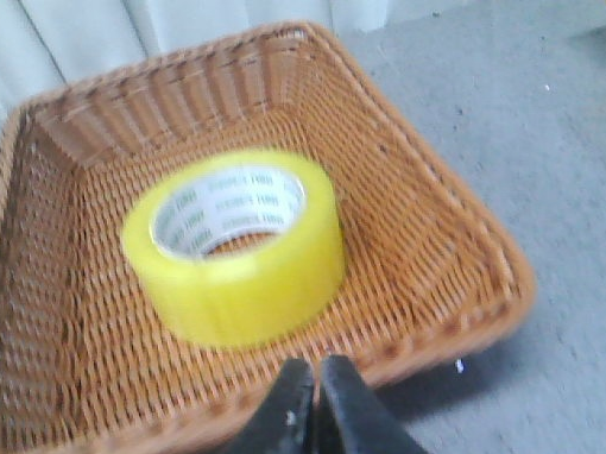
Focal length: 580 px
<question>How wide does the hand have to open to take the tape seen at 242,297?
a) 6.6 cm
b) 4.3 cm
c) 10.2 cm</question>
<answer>c</answer>
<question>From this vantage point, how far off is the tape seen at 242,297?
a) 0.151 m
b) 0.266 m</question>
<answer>b</answer>
